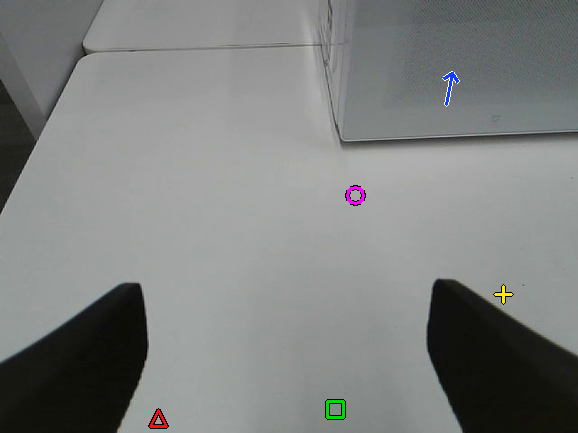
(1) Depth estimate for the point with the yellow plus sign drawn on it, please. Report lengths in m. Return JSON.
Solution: {"result_m": 0.40}
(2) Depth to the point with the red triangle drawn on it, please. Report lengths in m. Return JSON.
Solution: {"result_m": 0.34}
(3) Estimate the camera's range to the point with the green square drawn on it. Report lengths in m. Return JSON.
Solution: {"result_m": 0.34}
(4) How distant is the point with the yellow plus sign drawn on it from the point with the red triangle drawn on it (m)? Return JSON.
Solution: {"result_m": 0.31}
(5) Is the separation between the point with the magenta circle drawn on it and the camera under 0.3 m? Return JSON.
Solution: {"result": false}
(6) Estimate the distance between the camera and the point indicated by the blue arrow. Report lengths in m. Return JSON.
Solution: {"result_m": 0.47}
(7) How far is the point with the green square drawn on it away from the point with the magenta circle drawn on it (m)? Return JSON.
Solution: {"result_m": 0.23}
